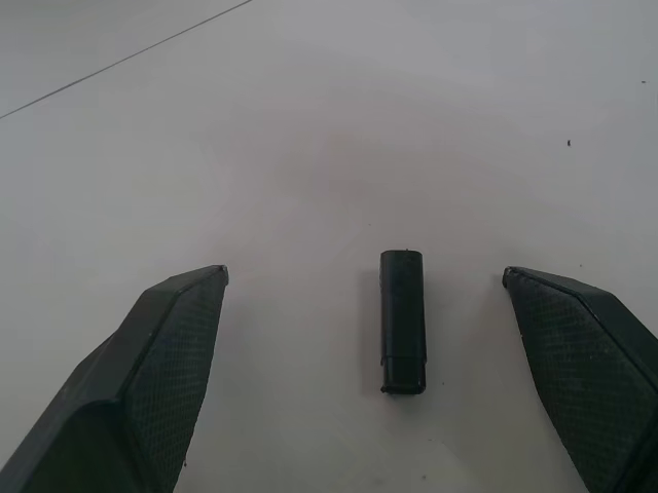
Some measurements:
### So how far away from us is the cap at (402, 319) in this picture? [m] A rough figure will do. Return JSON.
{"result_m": 0.09}

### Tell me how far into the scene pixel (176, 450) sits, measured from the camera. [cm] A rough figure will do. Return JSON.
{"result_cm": 7}

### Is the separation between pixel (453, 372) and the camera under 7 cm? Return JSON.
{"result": false}

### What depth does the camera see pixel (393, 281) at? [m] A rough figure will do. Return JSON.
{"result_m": 0.10}

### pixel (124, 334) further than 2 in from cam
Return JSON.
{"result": true}

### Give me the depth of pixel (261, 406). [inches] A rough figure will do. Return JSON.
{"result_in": 4}

